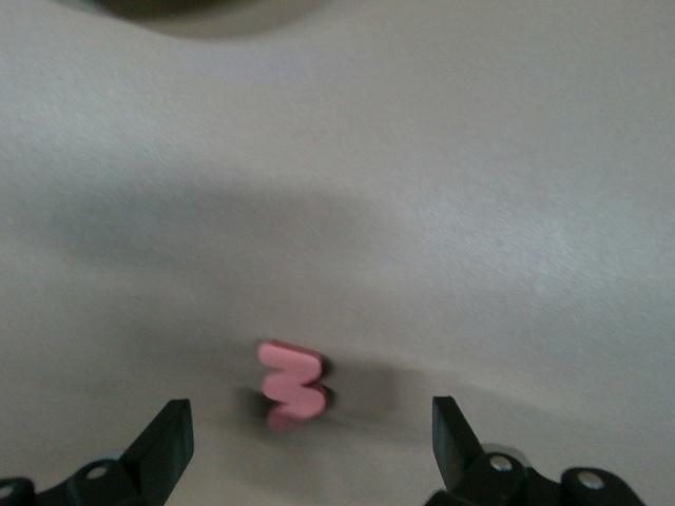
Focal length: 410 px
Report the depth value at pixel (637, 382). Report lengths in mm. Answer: 170 millimetres
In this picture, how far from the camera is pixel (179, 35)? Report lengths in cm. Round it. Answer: 16 centimetres
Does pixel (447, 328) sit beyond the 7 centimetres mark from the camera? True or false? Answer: true
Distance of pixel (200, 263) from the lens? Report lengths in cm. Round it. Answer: 17 centimetres
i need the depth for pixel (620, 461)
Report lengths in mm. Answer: 172 millimetres
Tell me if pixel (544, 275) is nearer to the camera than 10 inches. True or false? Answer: true
